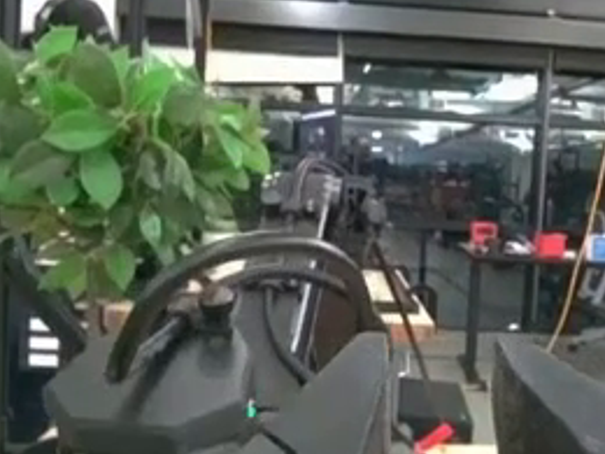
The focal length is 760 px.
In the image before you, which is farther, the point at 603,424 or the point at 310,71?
the point at 310,71

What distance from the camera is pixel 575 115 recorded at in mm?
4915

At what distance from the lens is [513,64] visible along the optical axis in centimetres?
499.3

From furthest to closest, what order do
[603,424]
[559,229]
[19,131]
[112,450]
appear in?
[559,229] > [19,131] > [112,450] > [603,424]

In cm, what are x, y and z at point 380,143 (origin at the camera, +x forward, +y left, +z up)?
(508.3, -53.5, 56.0)

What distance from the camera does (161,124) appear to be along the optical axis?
1.715 ft

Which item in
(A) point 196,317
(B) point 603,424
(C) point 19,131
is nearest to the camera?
(B) point 603,424

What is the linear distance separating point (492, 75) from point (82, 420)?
507.5 cm

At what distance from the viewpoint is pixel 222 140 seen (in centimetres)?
56.8

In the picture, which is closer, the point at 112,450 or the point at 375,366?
the point at 375,366

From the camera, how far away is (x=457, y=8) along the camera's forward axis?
5013mm

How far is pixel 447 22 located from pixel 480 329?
6.716 ft

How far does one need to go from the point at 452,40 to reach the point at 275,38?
3.911 feet

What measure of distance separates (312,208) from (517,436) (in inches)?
14.92

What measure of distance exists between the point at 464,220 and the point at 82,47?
4632 millimetres

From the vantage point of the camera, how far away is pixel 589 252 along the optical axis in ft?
14.065

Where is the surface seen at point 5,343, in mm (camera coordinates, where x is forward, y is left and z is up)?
(774, 287, -114)

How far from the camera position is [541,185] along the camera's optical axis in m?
4.847

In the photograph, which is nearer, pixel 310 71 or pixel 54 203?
pixel 54 203

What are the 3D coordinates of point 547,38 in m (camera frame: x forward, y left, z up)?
(4.928, -1.640, 1.256)

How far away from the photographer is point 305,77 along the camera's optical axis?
203.62 inches

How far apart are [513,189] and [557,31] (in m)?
1.096

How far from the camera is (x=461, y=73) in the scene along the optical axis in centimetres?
504.1
